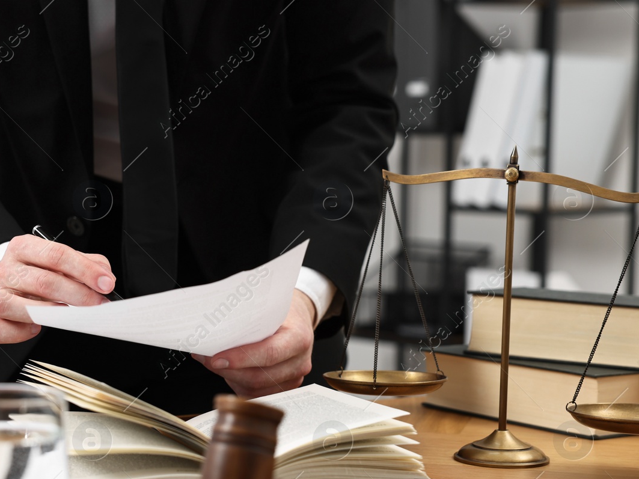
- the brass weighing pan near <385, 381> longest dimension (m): 0.108
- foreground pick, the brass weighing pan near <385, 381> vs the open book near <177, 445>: open book
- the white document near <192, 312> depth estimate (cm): 105.1
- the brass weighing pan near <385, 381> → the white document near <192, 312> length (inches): 8.8
